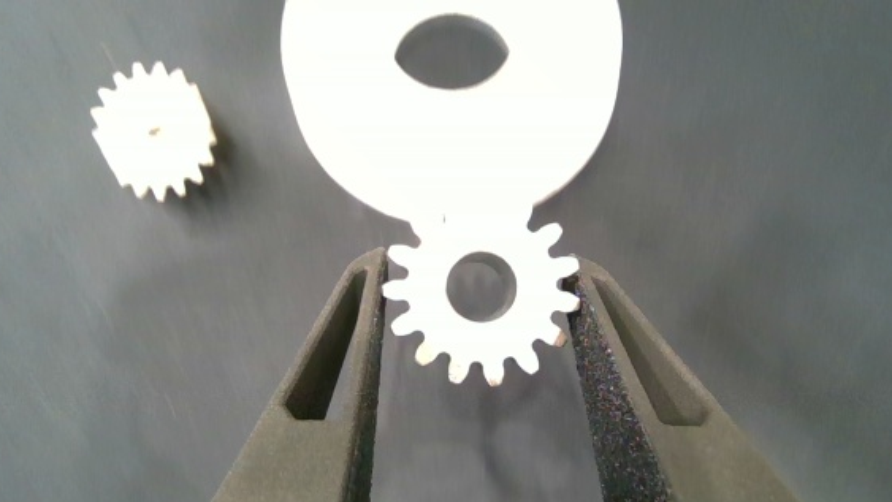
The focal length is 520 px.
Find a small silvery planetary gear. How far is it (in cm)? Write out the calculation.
Pixel: (152, 132)
Opposite edges: (105, 158), (203, 106)
Apparent size = √((203 − 105)² + (158 − 106)²) = 111 px
Real size ≈ 4.2 cm
Depth = focal length × real size ÷ apparent size = 520 × 4.2 ÷ 111 = 19.7 cm
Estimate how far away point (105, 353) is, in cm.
20.8
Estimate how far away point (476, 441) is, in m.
0.202
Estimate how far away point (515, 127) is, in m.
0.215
